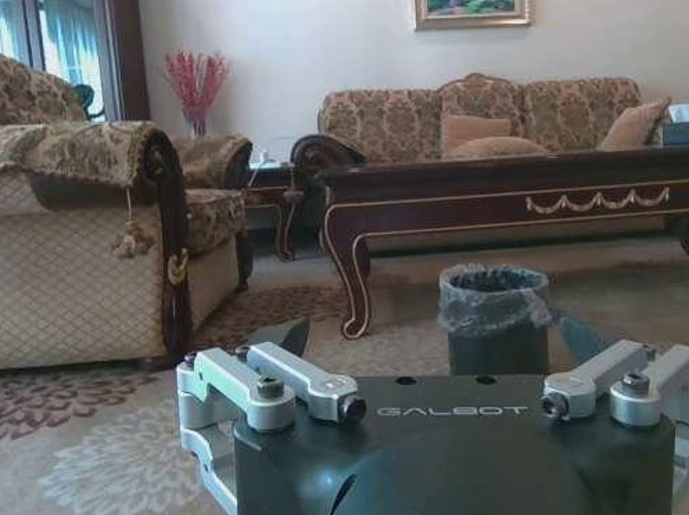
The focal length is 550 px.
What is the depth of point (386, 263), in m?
2.76
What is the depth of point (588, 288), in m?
2.05
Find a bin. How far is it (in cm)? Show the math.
Pixel: (494, 319)
Edge pixels: (438, 319), (552, 319)
Size in the image = 552 - 438 = 114 px
Physical size ≈ 23.7 cm
Distance from the camera = focal length × physical size / size in the image = 550 × 23.7 / 114 = 114.3 cm
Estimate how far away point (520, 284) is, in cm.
128.4
